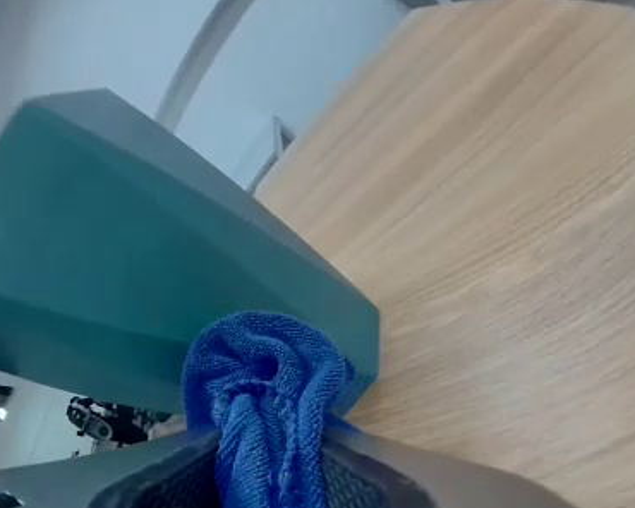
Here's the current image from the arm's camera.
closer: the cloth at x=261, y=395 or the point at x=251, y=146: cloth at x=261, y=395
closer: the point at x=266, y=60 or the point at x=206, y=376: point at x=206, y=376
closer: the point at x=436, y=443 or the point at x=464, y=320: point at x=436, y=443
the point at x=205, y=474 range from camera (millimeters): 61
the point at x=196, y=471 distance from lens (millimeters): 58
